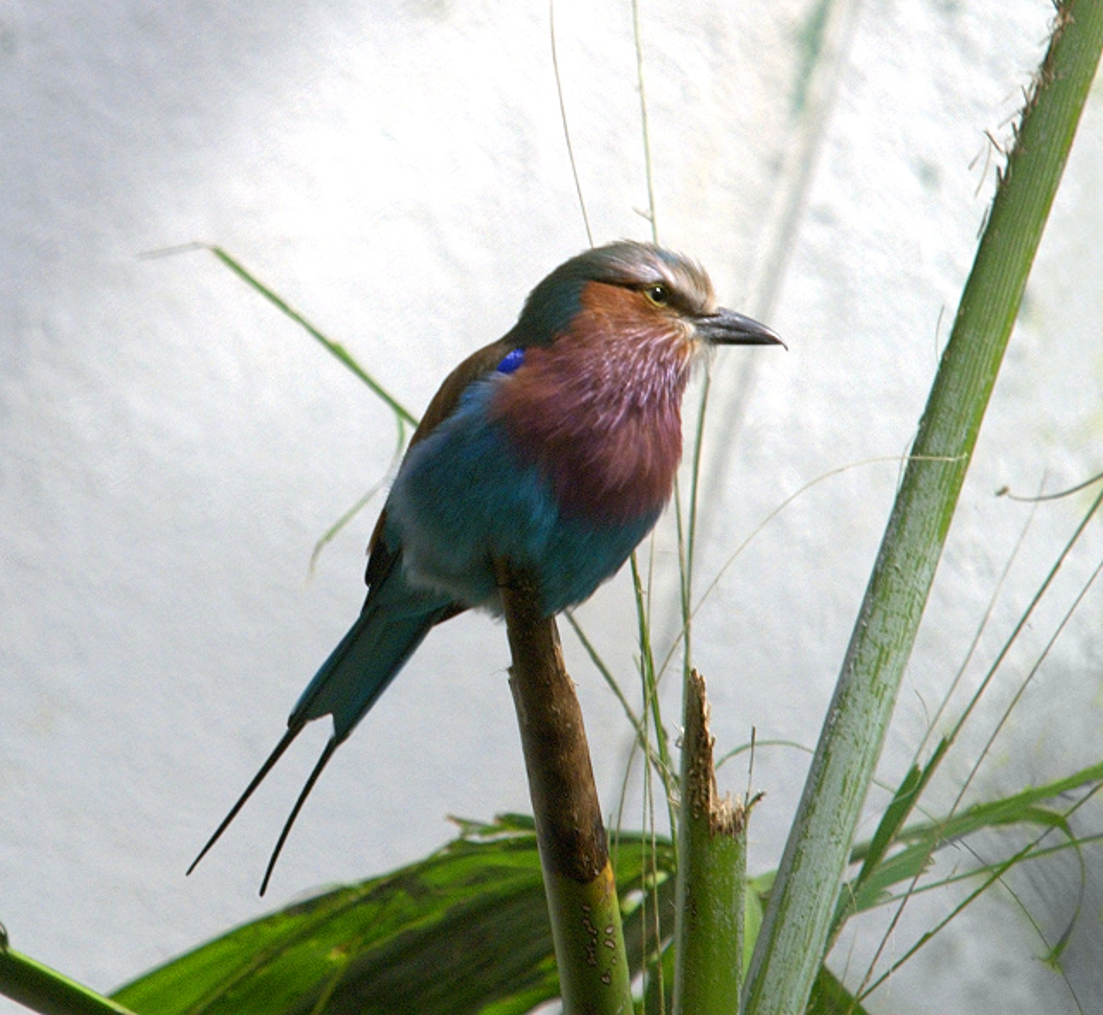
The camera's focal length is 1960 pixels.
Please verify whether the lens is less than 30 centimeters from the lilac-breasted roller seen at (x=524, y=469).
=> Nope.
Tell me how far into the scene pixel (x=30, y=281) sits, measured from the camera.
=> 95.3 centimeters.
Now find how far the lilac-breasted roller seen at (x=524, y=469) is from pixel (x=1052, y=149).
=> 23.0 centimeters.
